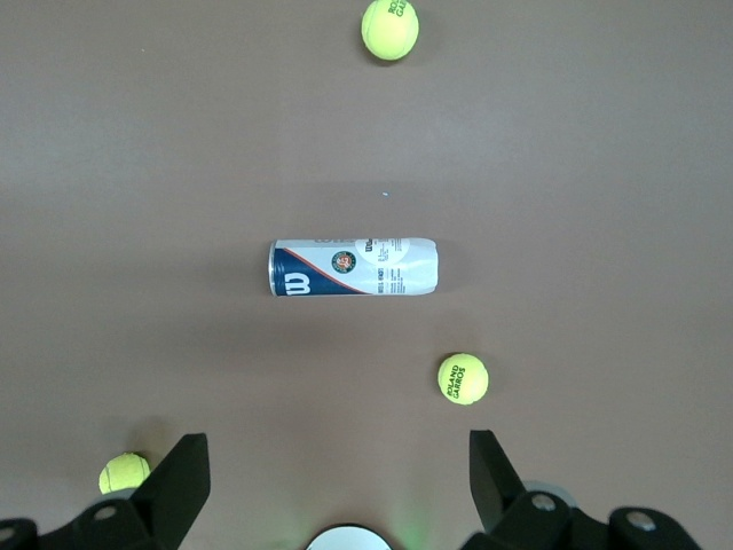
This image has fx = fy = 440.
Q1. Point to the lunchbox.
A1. lunchbox not visible

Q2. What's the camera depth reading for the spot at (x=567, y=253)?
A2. 61.4 cm

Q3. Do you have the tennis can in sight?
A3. yes

